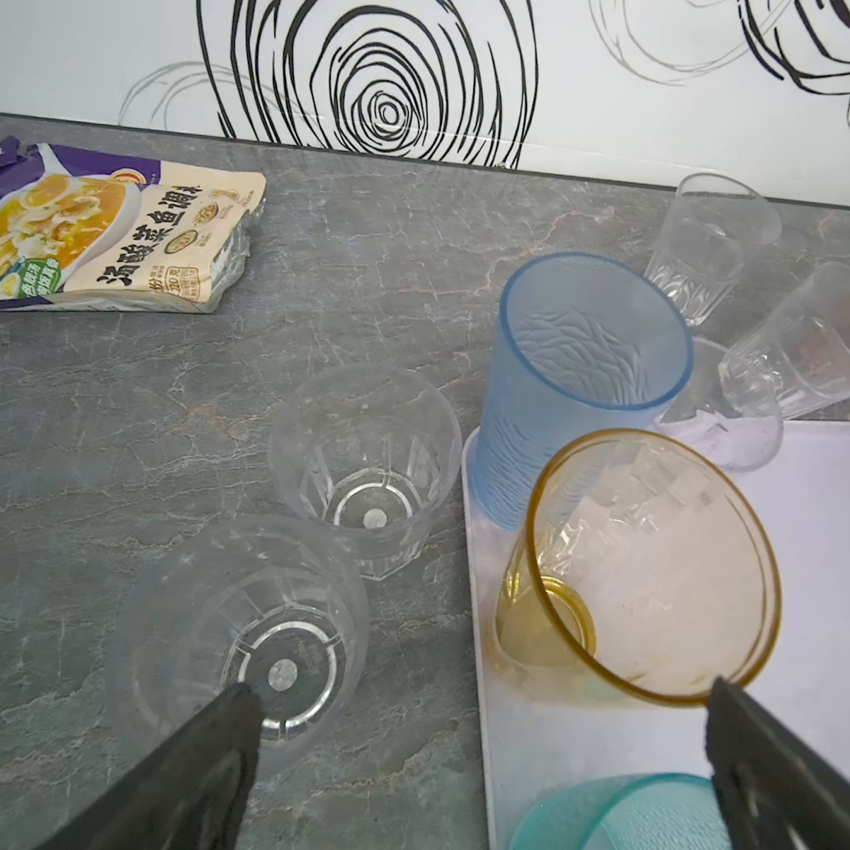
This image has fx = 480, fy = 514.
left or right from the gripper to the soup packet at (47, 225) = left
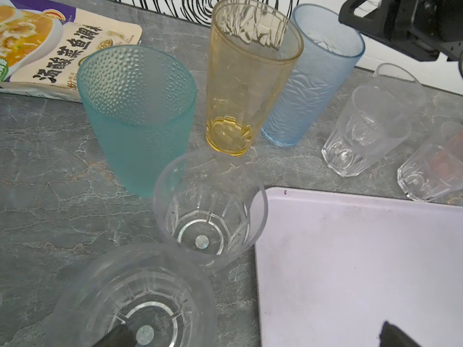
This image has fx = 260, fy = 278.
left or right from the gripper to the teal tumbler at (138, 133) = left
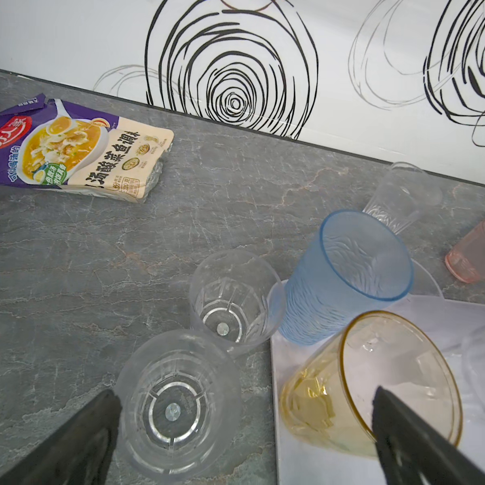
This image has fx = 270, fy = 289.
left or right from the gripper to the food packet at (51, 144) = left
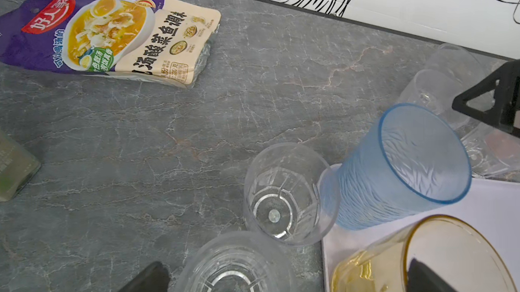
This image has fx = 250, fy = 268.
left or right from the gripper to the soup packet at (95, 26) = left
